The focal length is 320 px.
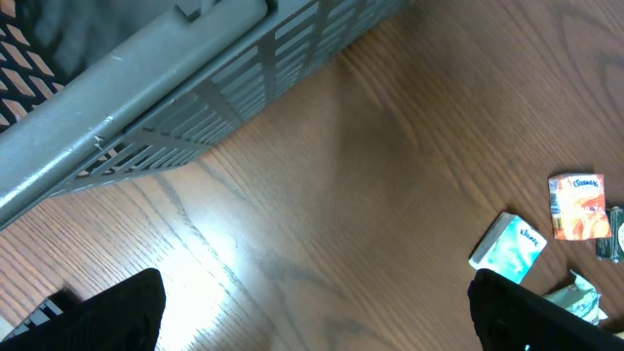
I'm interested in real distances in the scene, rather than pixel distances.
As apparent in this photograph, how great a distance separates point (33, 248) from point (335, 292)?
0.329 meters

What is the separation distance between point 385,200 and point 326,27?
222 millimetres

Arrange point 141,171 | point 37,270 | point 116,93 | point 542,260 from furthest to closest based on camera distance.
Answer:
point 542,260 > point 37,270 > point 141,171 > point 116,93

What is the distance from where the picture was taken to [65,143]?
79mm

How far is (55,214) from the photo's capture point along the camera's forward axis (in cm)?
33.5

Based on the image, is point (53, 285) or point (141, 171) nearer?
point (141, 171)

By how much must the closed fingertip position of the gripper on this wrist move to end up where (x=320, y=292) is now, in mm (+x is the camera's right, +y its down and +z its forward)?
(7, 98, 262)

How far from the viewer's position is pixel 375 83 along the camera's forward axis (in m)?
0.367

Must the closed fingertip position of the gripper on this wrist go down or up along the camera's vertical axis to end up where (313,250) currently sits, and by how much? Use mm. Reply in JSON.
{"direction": "down", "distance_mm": 49}

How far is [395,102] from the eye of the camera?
1.208 ft

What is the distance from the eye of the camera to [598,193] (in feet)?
1.150

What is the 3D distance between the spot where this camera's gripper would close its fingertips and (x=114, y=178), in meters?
0.146

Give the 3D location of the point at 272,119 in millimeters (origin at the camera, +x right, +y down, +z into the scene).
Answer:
(-47, -64, 356)

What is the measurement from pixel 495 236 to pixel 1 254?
53.7cm

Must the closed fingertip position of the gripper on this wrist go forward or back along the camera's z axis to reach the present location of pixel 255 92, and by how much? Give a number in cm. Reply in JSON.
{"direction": "forward", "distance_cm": 12.9}

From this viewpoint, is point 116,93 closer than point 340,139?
Yes

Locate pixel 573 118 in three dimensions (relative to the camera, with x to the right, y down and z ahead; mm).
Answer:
(320, -72, 387)

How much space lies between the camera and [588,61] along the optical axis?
390 millimetres

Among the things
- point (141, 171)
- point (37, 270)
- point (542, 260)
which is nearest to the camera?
point (141, 171)

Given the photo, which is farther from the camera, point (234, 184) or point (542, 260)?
point (542, 260)

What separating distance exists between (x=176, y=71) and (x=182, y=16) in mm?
14

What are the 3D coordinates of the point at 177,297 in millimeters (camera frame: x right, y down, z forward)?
(-150, 133, 345)

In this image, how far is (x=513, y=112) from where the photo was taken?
1.249 ft

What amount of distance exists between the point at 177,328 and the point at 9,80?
0.280 m

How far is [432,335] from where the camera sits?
0.367 m

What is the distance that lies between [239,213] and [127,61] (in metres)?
0.284

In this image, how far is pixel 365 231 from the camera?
0.363m
